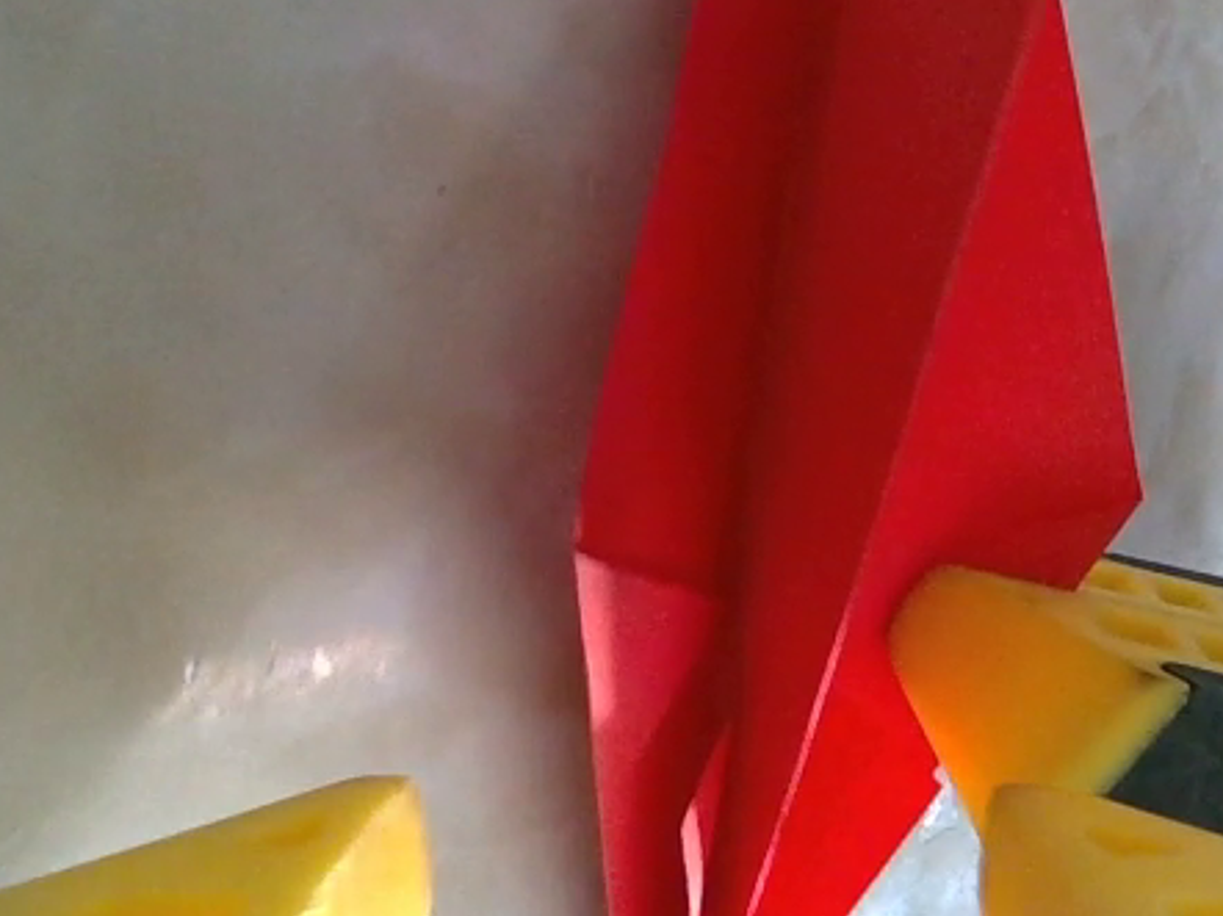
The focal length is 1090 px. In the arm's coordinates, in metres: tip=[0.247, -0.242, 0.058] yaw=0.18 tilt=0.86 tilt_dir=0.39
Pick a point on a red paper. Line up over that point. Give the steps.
Red paper: at (864, 388)
Where the gripper would land: (413, 671)
Gap right in the image ≈ 0.041 m
Gap up in the image ≈ 0.030 m
Image right, in the arm's axes = (cos(yaw), sin(yaw)) = (cos(0.18), sin(0.18)) = (0.984, 0.179)
Image up, in the arm's axes = (-sin(yaw), cos(yaw)) = (-0.179, 0.984)
Move = gap right × image right + gap up × image up = 0.041 × (0.984, 0.179) + 0.030 × (-0.179, 0.984) = (0.035, 0.037) m
Goal = tip + move = (0.247, -0.242) + (0.035, 0.037) = (0.282, -0.205) m
Distance to move = √(0.035² + 0.037²) = 0.051 m
Lined up before moving (within 0.02 m)? 0.051 ≥ 0.02, so no
